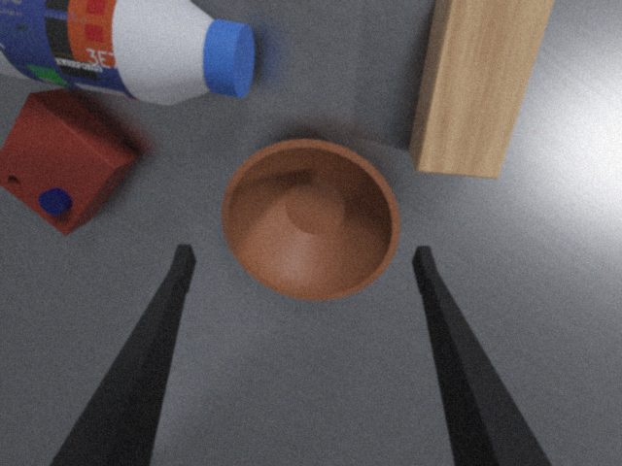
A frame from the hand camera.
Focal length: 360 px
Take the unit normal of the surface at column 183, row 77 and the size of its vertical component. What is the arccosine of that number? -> 38°
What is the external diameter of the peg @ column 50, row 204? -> 1.5 cm
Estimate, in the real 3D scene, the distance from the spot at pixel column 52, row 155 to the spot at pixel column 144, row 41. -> 10.2 cm
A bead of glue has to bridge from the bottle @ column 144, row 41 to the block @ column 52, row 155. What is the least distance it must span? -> 0.8 cm
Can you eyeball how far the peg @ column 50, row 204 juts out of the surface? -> 0.8 cm
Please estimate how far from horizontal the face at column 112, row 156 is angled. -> 89°
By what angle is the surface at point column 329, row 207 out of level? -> 0°
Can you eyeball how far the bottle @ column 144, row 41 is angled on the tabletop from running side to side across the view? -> 9°
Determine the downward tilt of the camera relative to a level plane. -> 61°
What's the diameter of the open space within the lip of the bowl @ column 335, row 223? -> 8.7 cm
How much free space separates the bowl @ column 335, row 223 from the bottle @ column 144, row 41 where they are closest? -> 2.4 cm
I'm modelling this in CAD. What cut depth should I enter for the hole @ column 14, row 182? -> 0.5 cm
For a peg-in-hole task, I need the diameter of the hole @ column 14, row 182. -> 0.8 cm
